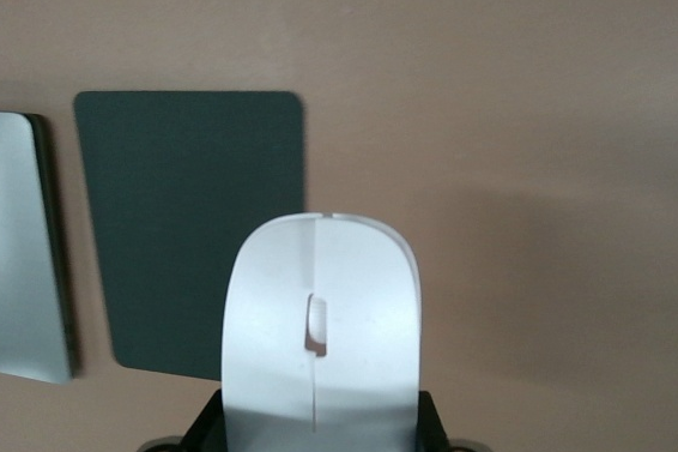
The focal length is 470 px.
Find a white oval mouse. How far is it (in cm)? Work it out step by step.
Location: (325, 321)
Edges: (222, 374), (418, 374)
Size in the image = 418 - 222 = 196 px
Real size ≈ 5.9 cm
Distance from the camera = focal length · real size / size in the image = 470 · 5.9 / 196 = 14.1 cm
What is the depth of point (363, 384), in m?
0.137
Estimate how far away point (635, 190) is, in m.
0.253
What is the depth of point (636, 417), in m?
0.291
